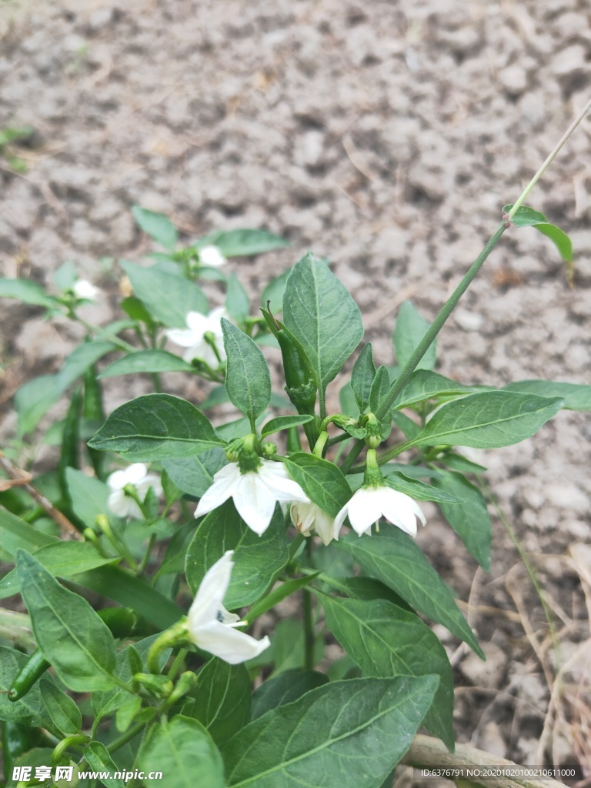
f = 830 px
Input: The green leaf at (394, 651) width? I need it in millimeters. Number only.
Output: 24
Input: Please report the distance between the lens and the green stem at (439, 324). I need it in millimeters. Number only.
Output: 235
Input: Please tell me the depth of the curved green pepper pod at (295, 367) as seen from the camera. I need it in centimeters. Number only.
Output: 25.2
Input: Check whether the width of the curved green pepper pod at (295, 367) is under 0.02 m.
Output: Yes
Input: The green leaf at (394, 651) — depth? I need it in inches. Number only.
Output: 10.6
